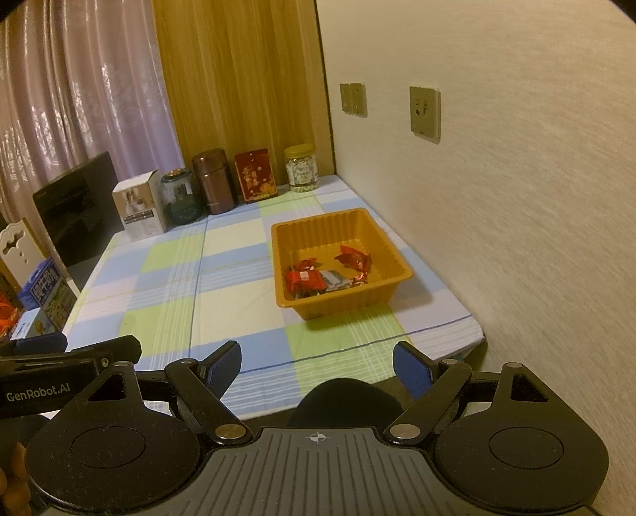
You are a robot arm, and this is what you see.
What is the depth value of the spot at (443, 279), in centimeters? 51.8 centimeters
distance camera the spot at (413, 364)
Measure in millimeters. 107 millimeters
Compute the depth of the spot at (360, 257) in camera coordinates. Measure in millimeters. 571 millimeters
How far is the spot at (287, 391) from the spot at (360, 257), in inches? 11.5 inches
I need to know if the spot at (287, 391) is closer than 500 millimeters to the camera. yes
